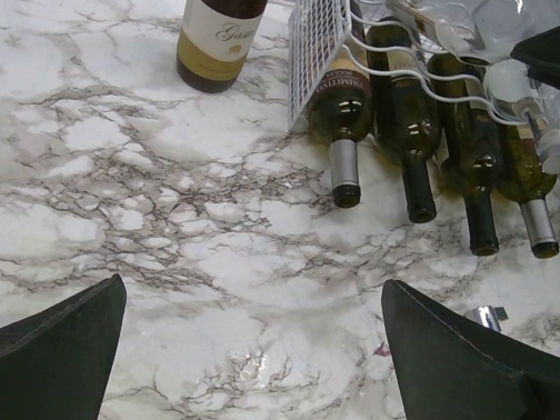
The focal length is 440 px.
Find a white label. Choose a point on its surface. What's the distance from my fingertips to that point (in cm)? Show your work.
Where the fingertips would meet: at (252, 289), depth ≈ 14.9 cm
White label: at (222, 37), depth ≈ 42.7 cm
Ahead = object depth - fingertip depth = 42.7 - 14.9 = 27.8 cm
Right of the fingertips ≈ -4.2 cm
Down from the fingertips ≈ -21.3 cm
Straight-line distance = √(ahead² + right² + down²) = √(27.8² + (-4.2)² + (-21.3)²) = 35.3 cm
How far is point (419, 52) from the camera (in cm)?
54.3
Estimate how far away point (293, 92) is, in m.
0.520
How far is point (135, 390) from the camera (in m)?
0.334
